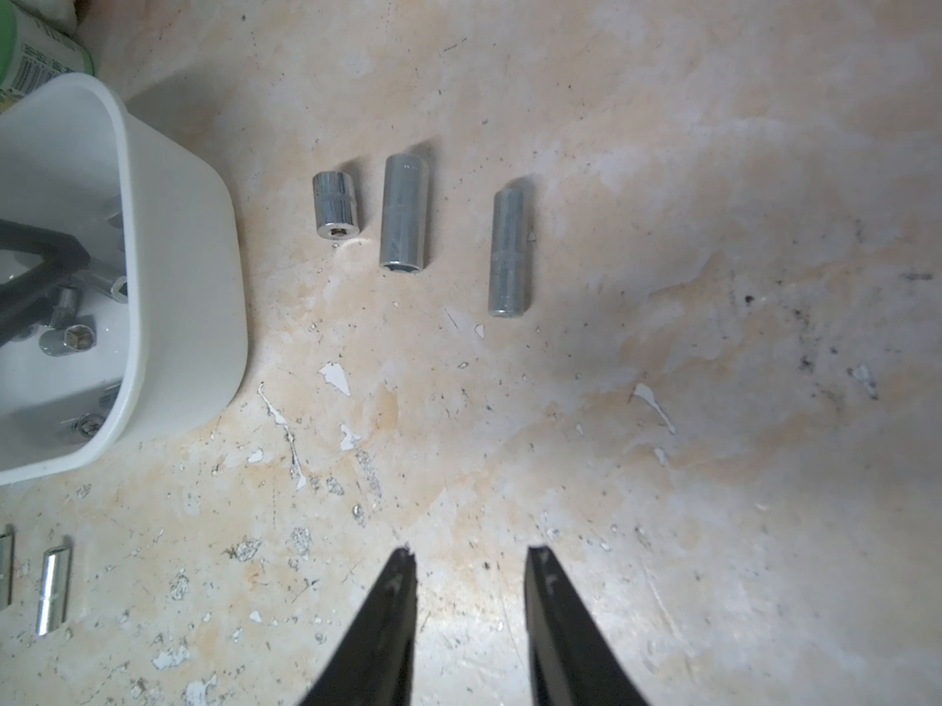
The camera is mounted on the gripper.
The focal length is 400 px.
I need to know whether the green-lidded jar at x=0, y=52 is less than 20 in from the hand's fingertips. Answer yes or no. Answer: yes
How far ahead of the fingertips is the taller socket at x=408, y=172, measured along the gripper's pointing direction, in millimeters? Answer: I'd say 123 mm.
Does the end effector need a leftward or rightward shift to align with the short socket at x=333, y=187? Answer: Left, that's it.
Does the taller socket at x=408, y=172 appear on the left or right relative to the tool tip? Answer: Left, no doubt.
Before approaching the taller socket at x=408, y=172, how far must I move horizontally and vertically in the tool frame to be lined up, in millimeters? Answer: The gripper should go 23 mm to the left and 74 mm up.
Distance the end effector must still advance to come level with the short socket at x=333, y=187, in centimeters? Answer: Still 13.3 cm.
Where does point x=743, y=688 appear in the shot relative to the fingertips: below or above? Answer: In the shot, point x=743, y=688 is below the fingertips.
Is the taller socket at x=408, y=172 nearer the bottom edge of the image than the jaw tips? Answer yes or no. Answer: No.
